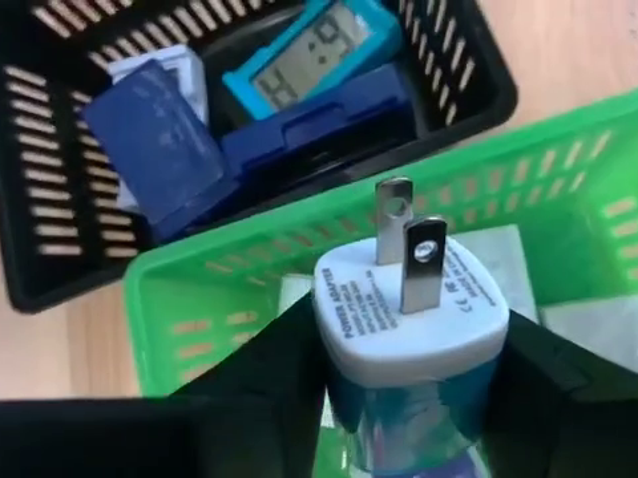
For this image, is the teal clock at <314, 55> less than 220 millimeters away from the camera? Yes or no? yes
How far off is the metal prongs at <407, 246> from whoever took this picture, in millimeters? 62 millimeters
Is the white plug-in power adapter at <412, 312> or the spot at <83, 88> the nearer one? the white plug-in power adapter at <412, 312>
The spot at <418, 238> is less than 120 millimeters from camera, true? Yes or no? yes
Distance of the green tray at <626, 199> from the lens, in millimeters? 118 millimeters
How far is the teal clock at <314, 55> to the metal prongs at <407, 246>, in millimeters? 124 millimeters
